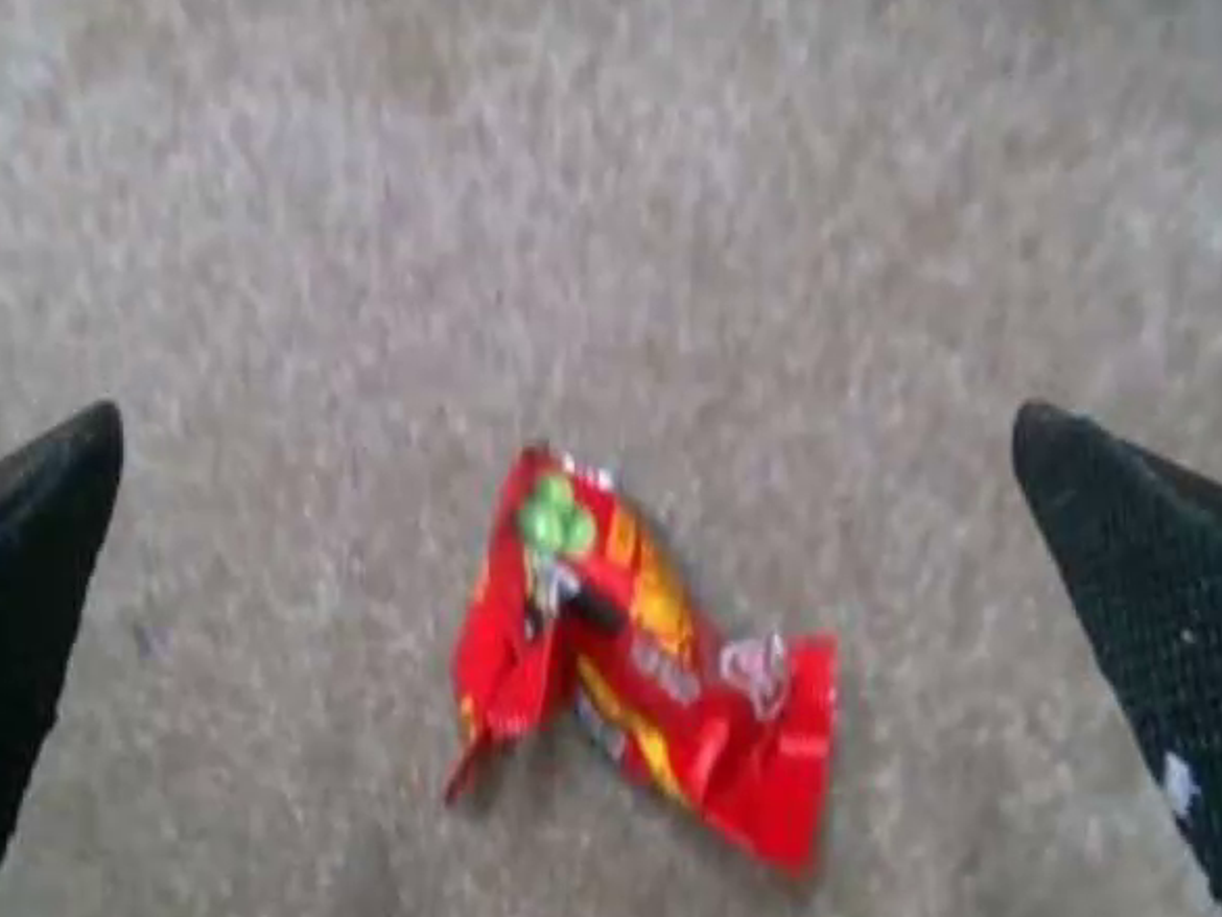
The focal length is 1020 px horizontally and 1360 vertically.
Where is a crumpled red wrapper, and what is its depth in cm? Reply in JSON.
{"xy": [644, 654], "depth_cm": 19.8}
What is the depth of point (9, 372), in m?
0.246
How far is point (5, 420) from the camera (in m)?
0.242
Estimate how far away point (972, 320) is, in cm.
23.1
